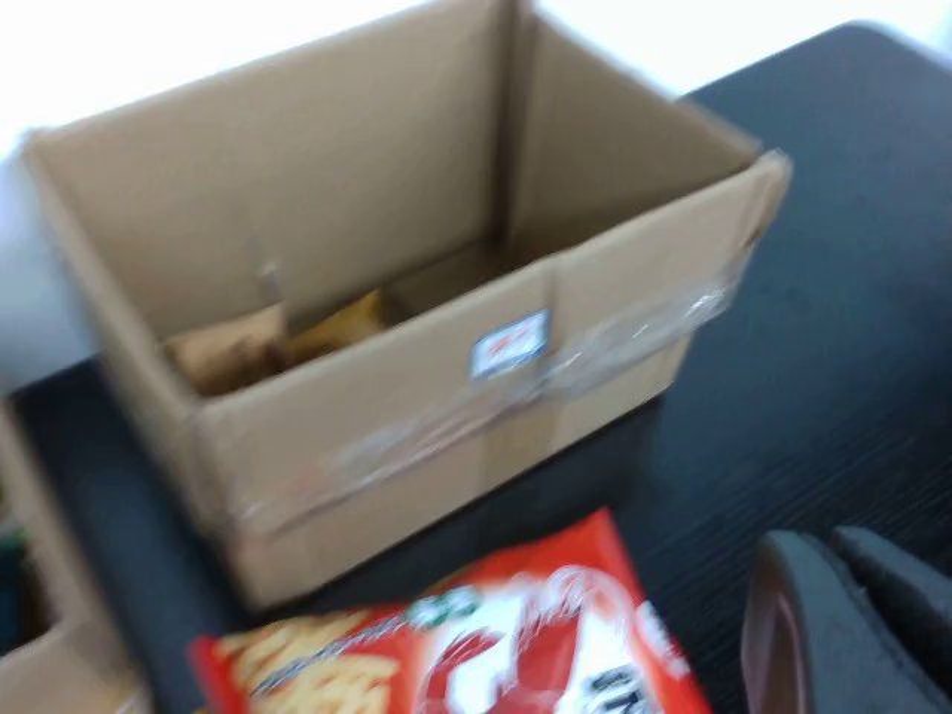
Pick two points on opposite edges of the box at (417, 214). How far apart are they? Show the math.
True size: about 25.9 cm
Edges: (320, 42), (551, 453)
Apparent size = sqrt((551 - 320)^2 + (453 - 42)^2) = 471 px
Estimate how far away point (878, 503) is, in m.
0.54
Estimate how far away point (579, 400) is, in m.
0.50
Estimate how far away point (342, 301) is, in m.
0.59
